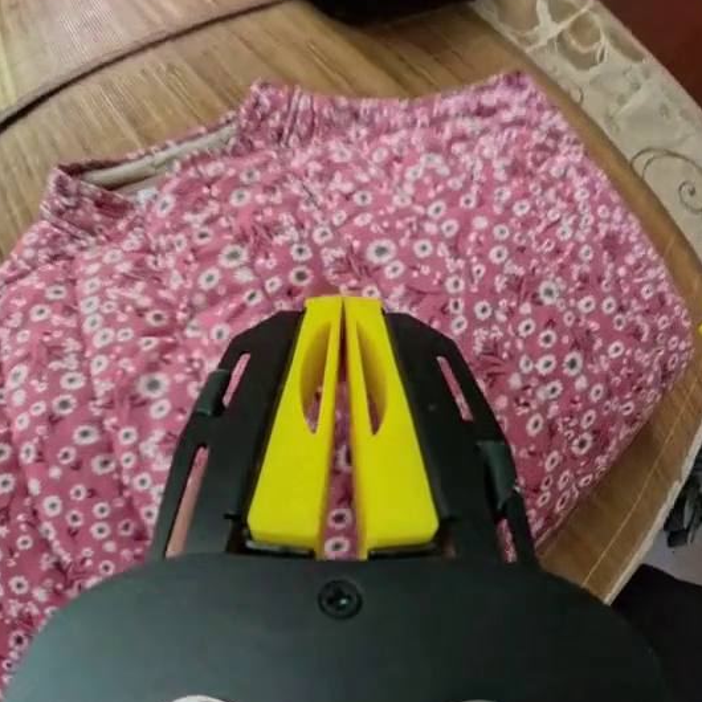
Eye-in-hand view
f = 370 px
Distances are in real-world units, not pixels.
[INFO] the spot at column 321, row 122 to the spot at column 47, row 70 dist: 293 millimeters.
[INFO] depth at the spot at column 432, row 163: 215 millimeters.
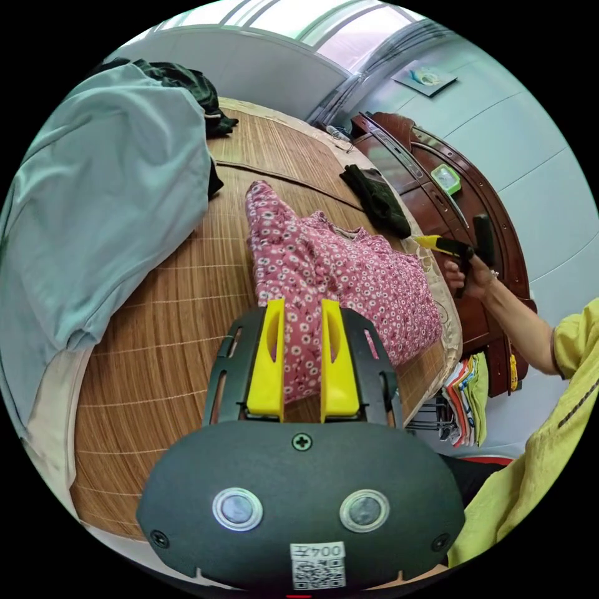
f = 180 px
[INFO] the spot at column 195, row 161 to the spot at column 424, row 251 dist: 976 millimeters.
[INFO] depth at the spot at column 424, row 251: 749 millimeters.
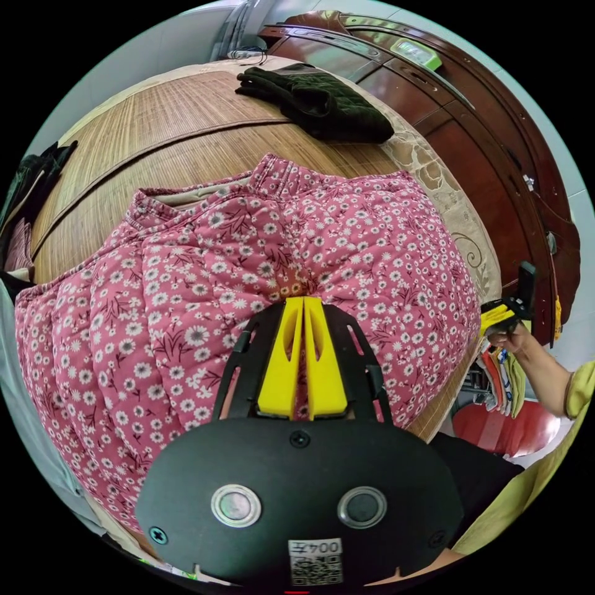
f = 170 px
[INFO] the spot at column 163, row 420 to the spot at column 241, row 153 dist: 336 millimeters.
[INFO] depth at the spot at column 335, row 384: 69 millimeters.
